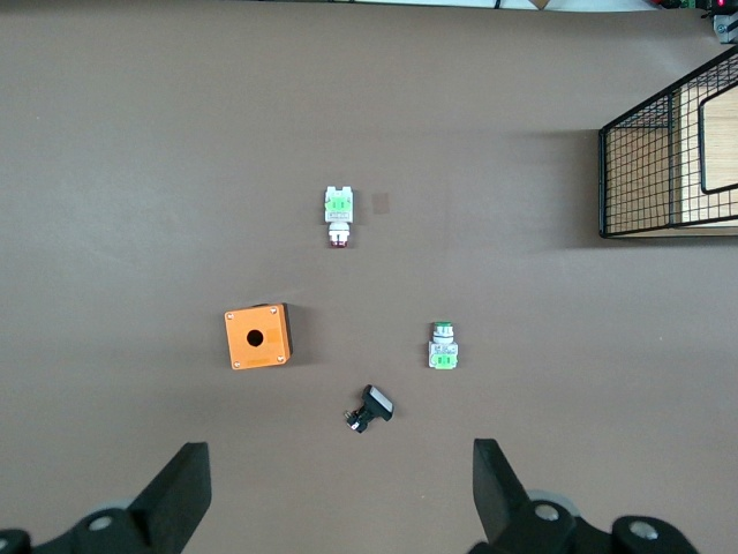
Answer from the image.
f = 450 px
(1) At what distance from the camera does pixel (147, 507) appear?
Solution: 11.4 cm.
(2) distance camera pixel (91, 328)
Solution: 63.8 cm.
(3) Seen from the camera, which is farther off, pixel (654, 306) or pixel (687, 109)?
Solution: Pixel (654, 306).
